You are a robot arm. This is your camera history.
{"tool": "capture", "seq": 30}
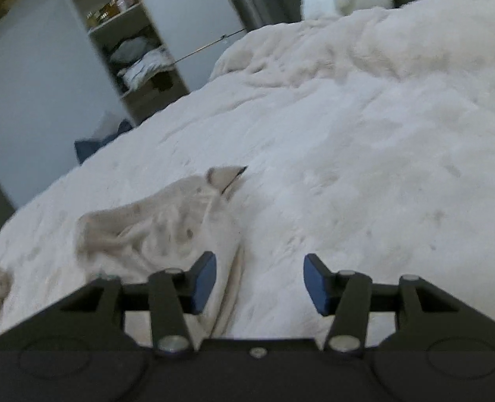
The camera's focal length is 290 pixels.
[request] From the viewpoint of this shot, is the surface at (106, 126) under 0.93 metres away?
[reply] No.
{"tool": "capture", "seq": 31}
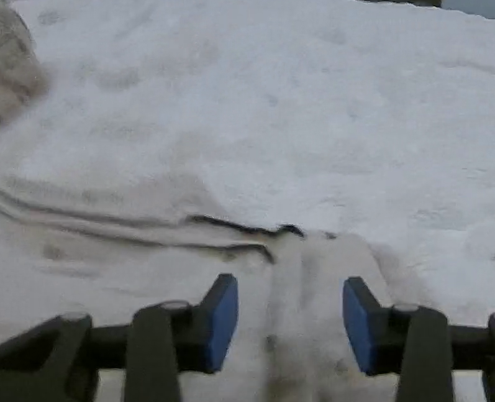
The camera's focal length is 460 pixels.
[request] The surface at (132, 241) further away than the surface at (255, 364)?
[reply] Yes.
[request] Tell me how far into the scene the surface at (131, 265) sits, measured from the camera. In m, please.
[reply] About 0.25 metres.
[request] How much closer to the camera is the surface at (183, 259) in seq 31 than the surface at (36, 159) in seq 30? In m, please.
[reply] 1.65 metres.
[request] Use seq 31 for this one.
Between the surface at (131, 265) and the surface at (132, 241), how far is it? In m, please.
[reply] About 0.02 metres.
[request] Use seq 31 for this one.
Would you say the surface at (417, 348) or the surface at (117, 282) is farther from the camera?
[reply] The surface at (117, 282).
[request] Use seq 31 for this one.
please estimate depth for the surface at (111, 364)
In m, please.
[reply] About 0.08 metres.
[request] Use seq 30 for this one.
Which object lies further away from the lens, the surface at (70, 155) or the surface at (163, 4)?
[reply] The surface at (70, 155).
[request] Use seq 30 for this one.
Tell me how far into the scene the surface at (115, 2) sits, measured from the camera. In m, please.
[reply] About 1.50 metres.
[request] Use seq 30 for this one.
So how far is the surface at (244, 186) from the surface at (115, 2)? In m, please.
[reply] About 1.97 metres.
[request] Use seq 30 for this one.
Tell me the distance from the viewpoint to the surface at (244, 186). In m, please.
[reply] About 0.39 metres.
